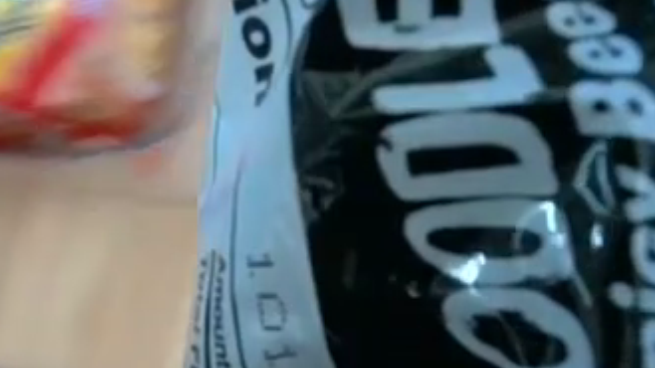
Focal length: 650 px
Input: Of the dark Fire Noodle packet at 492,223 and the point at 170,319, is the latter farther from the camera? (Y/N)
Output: Y
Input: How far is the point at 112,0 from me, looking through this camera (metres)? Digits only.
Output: 0.307
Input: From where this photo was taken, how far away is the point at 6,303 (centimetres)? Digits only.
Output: 30.8
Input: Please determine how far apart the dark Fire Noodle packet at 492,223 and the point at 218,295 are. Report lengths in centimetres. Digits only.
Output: 2.6
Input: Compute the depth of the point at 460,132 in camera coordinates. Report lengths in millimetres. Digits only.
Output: 54
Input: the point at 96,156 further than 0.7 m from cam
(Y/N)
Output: N
